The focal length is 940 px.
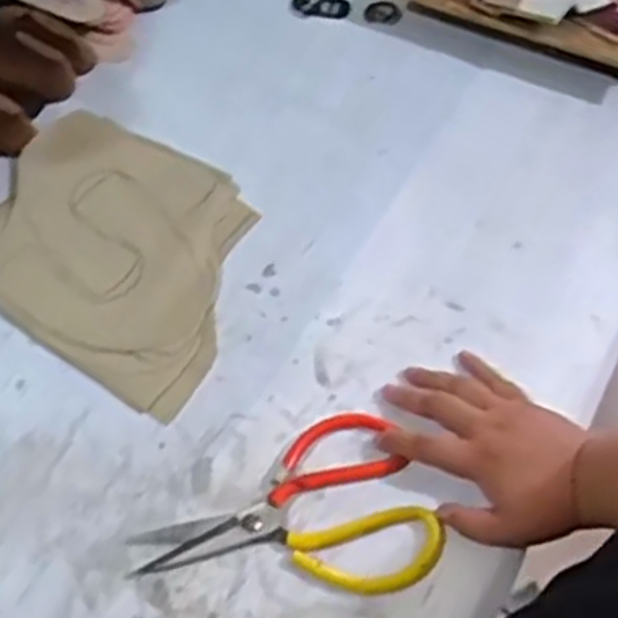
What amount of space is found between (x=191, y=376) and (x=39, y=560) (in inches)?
6.96

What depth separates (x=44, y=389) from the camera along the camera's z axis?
0.74 m

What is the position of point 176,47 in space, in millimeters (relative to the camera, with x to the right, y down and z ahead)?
(-136, -269, 939)

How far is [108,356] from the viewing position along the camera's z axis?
750 millimetres

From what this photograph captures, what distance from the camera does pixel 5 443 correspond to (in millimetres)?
721

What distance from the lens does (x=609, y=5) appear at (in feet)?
2.94

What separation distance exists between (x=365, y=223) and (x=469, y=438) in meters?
0.22

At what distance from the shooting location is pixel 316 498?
693 millimetres

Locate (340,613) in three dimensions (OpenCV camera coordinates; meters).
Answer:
(0.020, 0.205, 0.659)

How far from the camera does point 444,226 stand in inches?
33.08

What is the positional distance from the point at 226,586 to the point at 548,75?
0.56 metres

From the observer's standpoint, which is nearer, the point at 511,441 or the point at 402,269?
the point at 511,441

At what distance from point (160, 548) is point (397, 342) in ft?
0.81

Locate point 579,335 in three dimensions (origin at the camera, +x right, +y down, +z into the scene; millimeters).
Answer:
(215, 20, 777)

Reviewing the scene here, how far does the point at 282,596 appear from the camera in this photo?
66.3cm

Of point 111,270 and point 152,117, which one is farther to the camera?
point 152,117

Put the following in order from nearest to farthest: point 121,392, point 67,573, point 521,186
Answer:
point 67,573
point 121,392
point 521,186

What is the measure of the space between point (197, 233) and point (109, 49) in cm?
26.4

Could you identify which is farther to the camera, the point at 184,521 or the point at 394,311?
the point at 394,311

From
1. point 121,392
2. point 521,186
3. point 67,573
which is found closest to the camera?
point 67,573

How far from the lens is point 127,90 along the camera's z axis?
0.92 m

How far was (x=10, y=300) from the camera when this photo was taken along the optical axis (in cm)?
77.3

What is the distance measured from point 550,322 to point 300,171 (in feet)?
0.84
